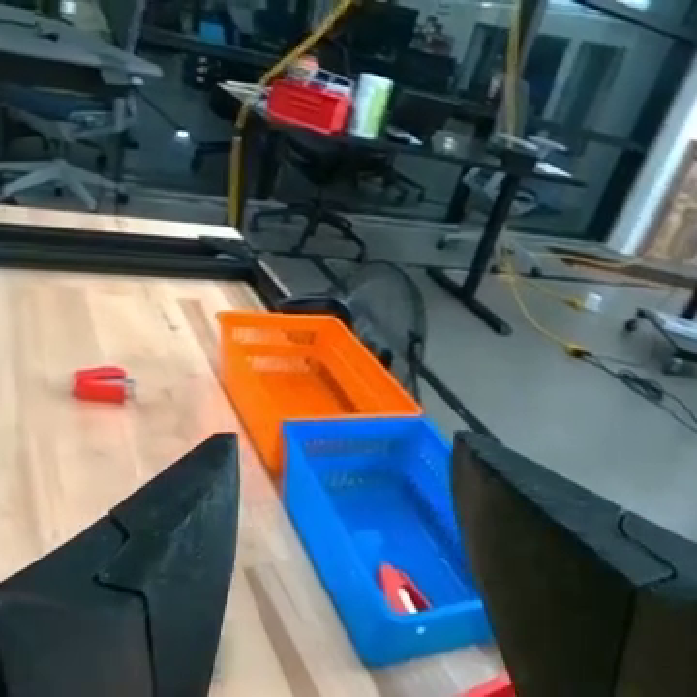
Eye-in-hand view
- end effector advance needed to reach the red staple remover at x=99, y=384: 33 centimetres
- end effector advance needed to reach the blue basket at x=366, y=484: 29 centimetres
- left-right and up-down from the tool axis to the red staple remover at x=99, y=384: Left 16 centimetres / down 13 centimetres
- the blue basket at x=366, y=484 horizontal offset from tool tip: Right 4 centimetres
